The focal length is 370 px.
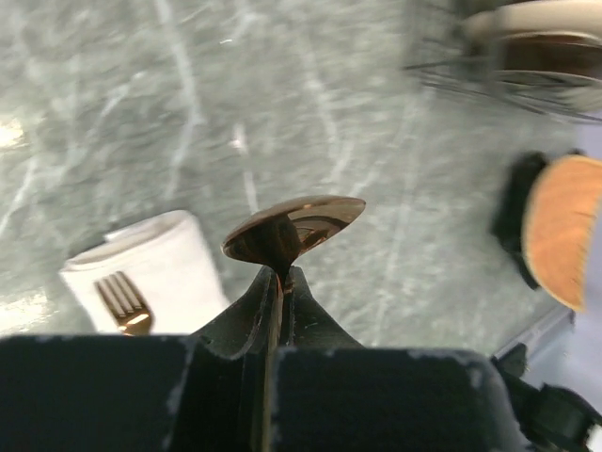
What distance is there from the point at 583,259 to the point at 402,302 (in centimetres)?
34.4

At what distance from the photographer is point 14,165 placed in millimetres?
227

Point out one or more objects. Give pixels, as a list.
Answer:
- matching spoon (296,221)

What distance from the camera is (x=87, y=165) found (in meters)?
0.247

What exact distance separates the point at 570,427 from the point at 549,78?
45.1 centimetres

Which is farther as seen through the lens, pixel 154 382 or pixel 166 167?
pixel 166 167

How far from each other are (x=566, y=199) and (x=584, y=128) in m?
0.178

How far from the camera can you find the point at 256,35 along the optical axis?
0.954 ft

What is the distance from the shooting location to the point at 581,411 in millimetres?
494

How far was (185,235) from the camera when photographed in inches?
10.41

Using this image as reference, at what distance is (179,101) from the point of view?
10.64 inches

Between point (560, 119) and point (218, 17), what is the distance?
1.818 feet

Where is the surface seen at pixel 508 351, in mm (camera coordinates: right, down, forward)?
(362, 214, 632)

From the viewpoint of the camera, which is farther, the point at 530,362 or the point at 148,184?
the point at 530,362

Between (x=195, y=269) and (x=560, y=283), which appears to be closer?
(x=195, y=269)

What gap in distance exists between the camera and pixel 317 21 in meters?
0.317

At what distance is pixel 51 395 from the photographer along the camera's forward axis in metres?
0.031

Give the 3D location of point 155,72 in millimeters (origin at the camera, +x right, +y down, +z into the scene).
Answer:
(-102, -110, 258)
